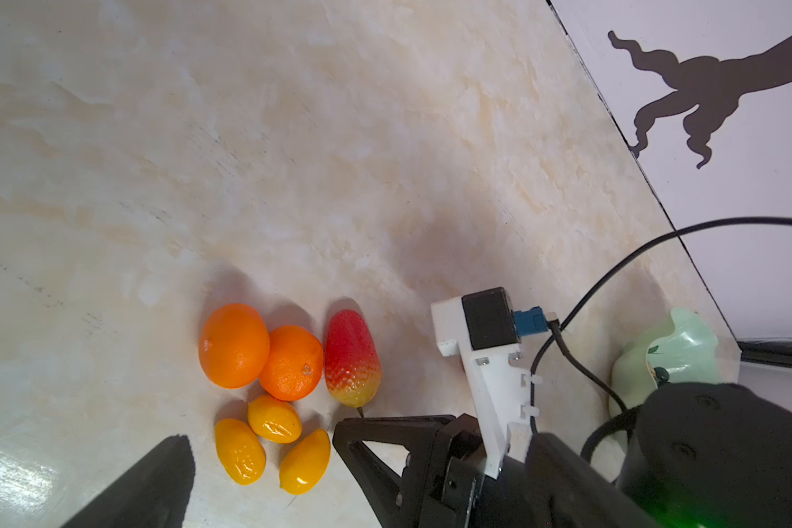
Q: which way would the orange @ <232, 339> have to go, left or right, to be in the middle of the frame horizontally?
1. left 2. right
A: 2. right
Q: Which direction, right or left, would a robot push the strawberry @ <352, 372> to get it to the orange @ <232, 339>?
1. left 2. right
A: 1. left
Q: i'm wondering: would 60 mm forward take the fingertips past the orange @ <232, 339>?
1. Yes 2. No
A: 2. No
